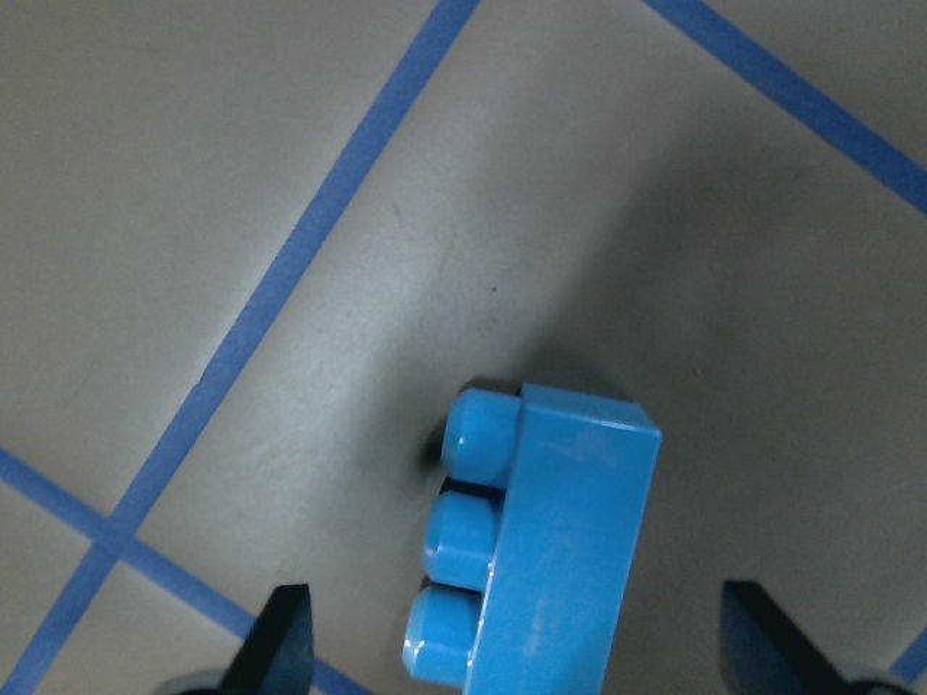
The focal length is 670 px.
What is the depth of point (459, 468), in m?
0.188
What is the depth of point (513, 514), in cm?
18.4
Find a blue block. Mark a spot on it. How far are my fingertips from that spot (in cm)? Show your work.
Where the fingertips would meet: at (519, 591), depth ≈ 16.0 cm
Blue block: at (532, 568), depth ≈ 18.6 cm
Ahead = object depth - fingertip depth = 18.6 - 16.0 = 2.6 cm
Right of the fingertips ≈ 0.6 cm
Down from the fingertips ≈ 0.3 cm
Straight-line distance = √(ahead² + right² + down²) = √(2.6² + 0.6² + 0.3²) = 2.7 cm
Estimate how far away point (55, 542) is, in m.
0.222
